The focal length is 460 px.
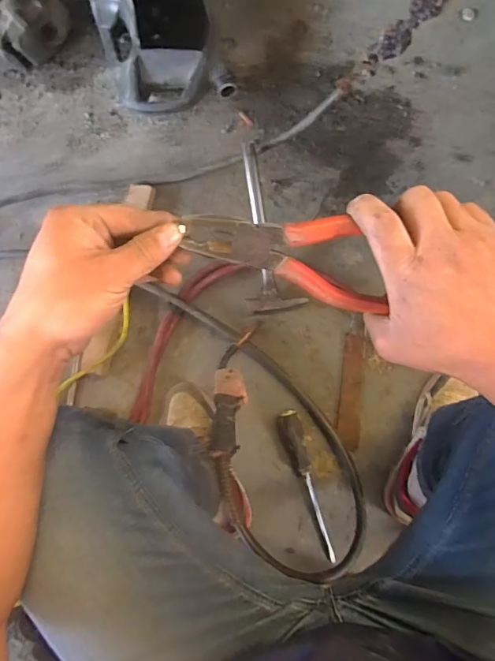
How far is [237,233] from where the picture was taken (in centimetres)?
31.6

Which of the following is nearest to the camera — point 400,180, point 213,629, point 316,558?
point 213,629

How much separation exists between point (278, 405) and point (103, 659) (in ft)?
1.652

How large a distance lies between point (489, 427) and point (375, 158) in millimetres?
631

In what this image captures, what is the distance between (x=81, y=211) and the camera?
30.0 cm

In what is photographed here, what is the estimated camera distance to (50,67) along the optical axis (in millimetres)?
973

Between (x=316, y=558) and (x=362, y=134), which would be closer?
(x=316, y=558)

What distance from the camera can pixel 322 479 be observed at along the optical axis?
0.796 meters

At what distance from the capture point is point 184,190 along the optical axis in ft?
2.959

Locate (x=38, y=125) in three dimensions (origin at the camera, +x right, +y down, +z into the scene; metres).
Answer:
(-0.444, -0.436, 0.970)

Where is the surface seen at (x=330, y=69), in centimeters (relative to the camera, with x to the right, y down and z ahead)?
(16.7, -52.2, 91.5)

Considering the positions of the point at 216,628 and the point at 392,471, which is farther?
the point at 392,471

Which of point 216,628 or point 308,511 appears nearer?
point 216,628

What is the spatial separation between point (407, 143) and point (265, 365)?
0.518 m

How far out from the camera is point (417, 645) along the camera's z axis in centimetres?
39.3

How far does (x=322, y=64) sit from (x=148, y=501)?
0.921m

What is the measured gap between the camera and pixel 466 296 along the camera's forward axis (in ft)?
0.954

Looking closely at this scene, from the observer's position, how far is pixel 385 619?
436mm

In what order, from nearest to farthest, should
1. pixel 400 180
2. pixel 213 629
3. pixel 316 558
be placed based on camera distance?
pixel 213 629 → pixel 316 558 → pixel 400 180

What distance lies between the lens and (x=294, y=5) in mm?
924

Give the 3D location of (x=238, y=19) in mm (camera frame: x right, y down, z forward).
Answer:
(-19, -660, 969)

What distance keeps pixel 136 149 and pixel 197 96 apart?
159mm

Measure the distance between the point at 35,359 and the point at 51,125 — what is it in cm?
86.3
